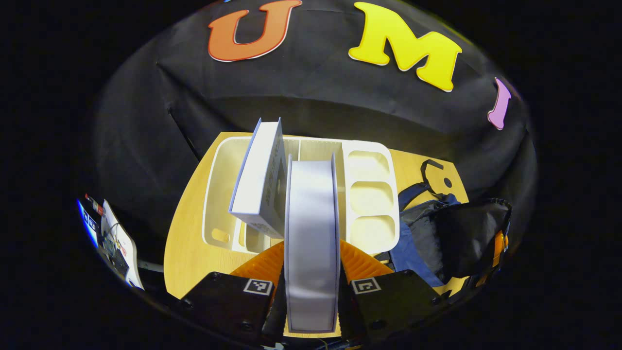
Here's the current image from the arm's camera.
Depth of the white plastic slotted bookshelf located at [371, 189] from the viewer? (in centimetres) Just the number. -> 27.2
Can you tell me which is farther away, the thin white paperback book located at [311, 233] or the thicker grey-covered volume located at [260, 184]? -> thicker grey-covered volume
From the thin white paperback book located at [311, 233], how far is the surface at [191, 246]? (in centimetres) Just the number. -> 38.5
How far away does the surface at [392, 259] sit from the point where this was shot? (in centimetres) Just the number. -> 29.2
Does the camera see the surface at [319, 209] at a greater distance than the surface at [399, 204]? (yes/no) -> no
